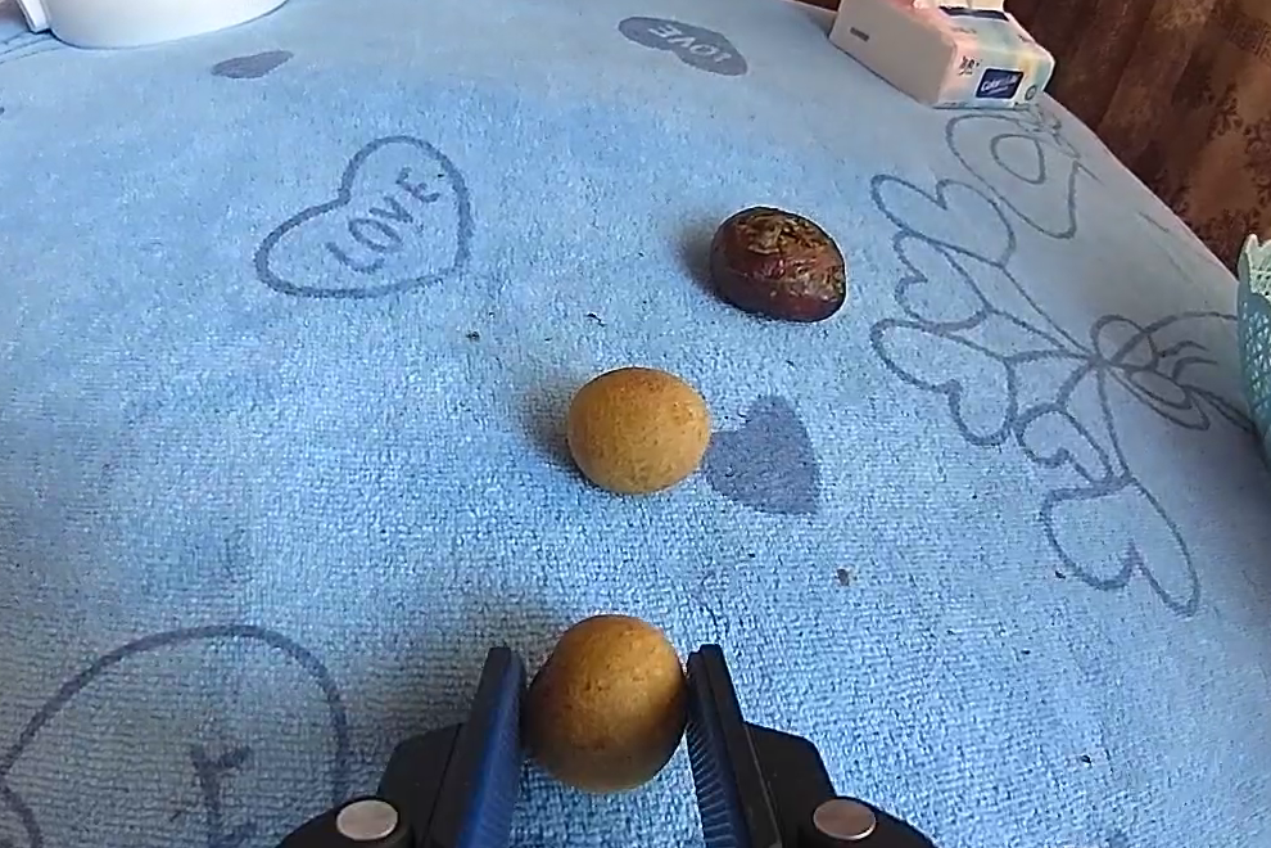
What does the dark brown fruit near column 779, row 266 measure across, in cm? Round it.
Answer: Roughly 4 centimetres.
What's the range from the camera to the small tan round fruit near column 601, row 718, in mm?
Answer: Roughly 110 millimetres.
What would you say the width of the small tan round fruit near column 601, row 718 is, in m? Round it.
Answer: It's about 0.02 metres across.
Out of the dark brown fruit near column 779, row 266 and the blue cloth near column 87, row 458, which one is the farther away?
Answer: The dark brown fruit is further away.
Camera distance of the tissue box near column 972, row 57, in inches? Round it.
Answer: Its depth is about 15 inches.
